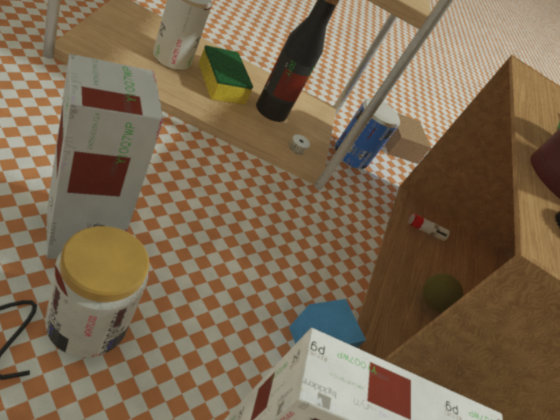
Which is nearer in depth, the ball @ (442, 291) or point (256, 109)? The ball @ (442, 291).
Report the depth value at the box @ (101, 147). Use cm. Round it. 42 cm.
Hey, which is nearer the camera, point (524, 55) or point (354, 135)? Point (354, 135).
